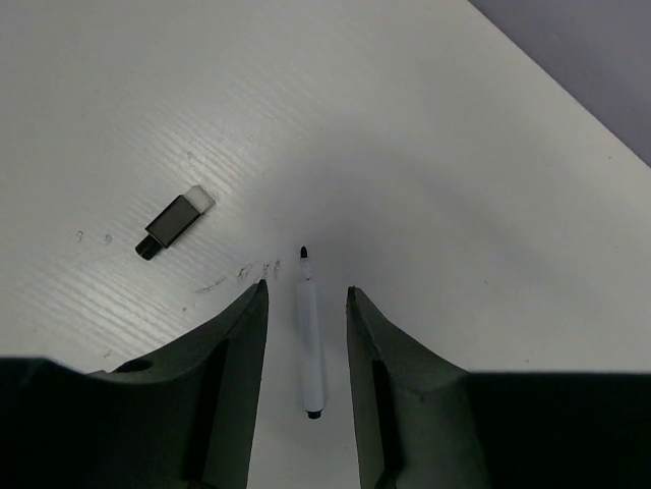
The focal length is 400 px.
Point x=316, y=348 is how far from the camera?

8.1 inches from the camera.

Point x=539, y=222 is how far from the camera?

8.5 inches from the camera.

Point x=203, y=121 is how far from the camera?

7.3 inches from the camera.

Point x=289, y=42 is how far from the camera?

7.4 inches from the camera.

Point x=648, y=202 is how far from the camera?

8.8 inches from the camera.

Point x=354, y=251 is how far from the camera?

8.0 inches from the camera.

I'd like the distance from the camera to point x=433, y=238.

Estimated at 8.2 inches.

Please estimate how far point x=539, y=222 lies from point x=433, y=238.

Best guess: 2.4 inches.

